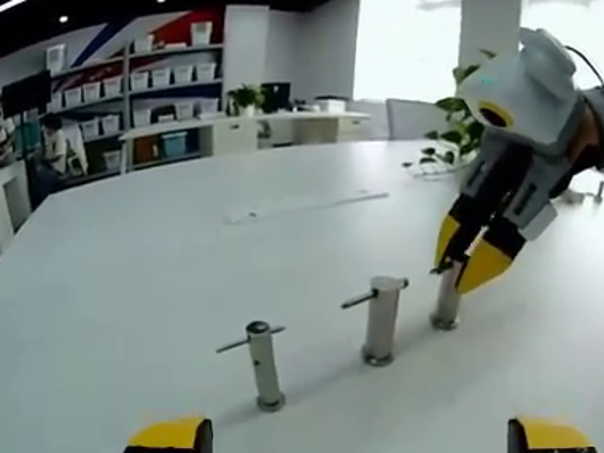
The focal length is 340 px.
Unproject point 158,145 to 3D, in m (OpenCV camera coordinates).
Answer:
(-2.056, -1.193, 4.403)

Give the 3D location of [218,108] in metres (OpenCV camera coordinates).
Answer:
(-1.294, -1.800, 4.811)

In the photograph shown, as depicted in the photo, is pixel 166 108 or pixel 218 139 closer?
pixel 218 139

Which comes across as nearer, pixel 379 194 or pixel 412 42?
pixel 379 194

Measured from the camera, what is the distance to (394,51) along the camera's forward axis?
3.469m

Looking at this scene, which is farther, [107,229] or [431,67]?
[431,67]

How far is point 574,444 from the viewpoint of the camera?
0.194 feet

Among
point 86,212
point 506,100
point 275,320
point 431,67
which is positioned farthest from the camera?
point 431,67

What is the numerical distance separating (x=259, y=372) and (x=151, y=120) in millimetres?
5087

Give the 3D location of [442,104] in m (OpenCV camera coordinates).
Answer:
(0.356, -0.336, 0.795)

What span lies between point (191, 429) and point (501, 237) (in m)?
0.226

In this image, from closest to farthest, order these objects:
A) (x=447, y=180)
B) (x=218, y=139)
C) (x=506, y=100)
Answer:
(x=506, y=100) → (x=447, y=180) → (x=218, y=139)

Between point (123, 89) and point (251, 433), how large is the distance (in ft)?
17.063

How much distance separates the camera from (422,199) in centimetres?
59.3

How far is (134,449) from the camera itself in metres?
0.071

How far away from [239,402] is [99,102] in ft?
17.394

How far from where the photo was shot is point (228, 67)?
4726 mm

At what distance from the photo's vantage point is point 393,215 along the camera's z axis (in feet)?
1.677

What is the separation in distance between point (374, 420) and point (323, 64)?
5317 millimetres

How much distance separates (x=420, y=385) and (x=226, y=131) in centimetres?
278.4

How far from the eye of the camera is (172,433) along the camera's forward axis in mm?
82

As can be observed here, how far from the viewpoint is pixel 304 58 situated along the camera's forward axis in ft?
17.072

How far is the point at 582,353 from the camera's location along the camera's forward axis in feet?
0.665
